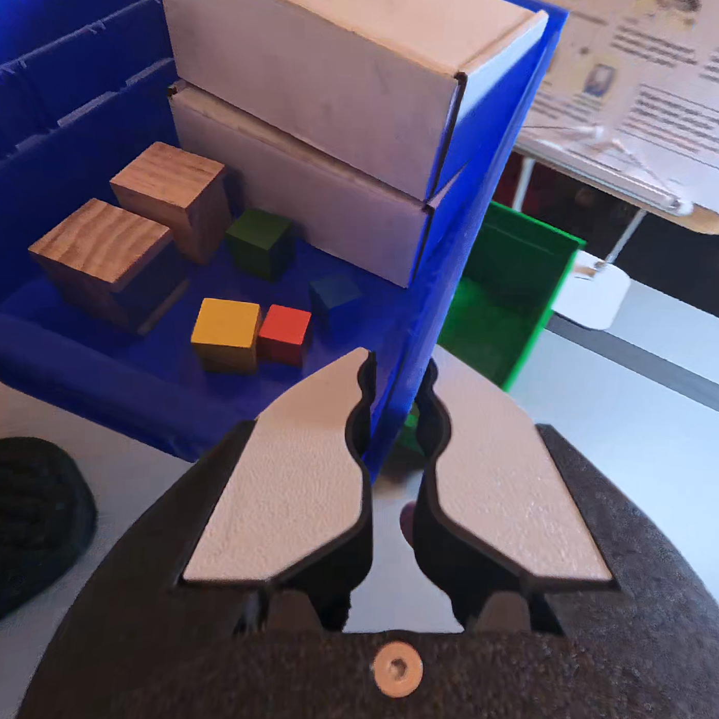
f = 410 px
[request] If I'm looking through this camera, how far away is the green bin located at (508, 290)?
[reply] The green bin located at (508, 290) is at a depth of 0.522 meters.
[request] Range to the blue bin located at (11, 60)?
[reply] The camera's distance to the blue bin located at (11, 60) comes out to 0.190 meters.
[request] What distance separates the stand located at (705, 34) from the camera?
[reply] The stand located at (705, 34) lies at roughly 0.361 meters from the camera.
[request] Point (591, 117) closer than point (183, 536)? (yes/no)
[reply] no
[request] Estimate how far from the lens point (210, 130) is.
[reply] The camera depth at point (210, 130) is 0.226 meters.
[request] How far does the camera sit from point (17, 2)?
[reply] The camera is separated from point (17, 2) by 0.186 meters.
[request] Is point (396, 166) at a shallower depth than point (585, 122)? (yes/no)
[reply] yes
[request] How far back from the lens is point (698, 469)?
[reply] By my estimate, point (698, 469) is 0.378 meters from the camera.
